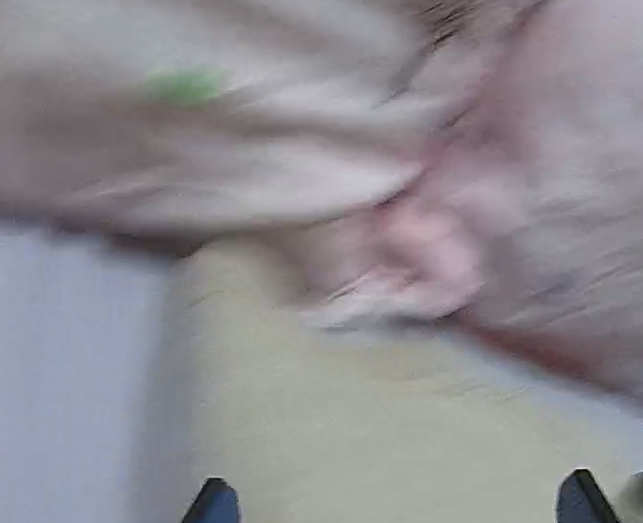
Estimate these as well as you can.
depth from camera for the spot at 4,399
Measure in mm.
~170 millimetres
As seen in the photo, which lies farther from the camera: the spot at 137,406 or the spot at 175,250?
The spot at 175,250
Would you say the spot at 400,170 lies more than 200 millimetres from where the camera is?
Yep
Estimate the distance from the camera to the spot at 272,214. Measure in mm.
~251 millimetres
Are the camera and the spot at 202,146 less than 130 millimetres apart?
Nope
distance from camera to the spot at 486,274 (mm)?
~342 millimetres
